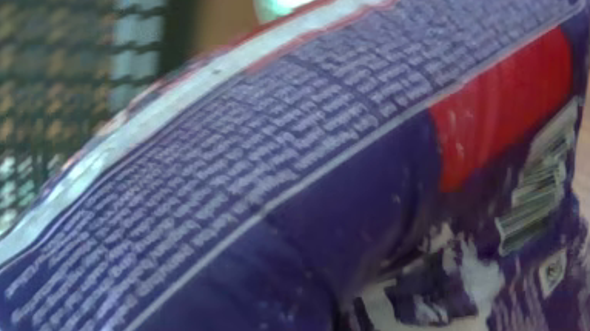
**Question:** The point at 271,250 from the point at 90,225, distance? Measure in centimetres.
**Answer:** Approx. 2.4 cm

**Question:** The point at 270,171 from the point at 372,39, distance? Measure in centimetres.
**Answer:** Approx. 2.9 cm

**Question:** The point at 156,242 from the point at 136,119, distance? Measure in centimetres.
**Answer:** Approx. 2.3 cm

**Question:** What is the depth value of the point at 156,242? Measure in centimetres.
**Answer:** Approx. 5.9 cm

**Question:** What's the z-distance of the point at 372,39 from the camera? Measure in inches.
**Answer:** Approx. 3.1 in

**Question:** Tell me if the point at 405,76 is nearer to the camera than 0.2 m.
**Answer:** Yes

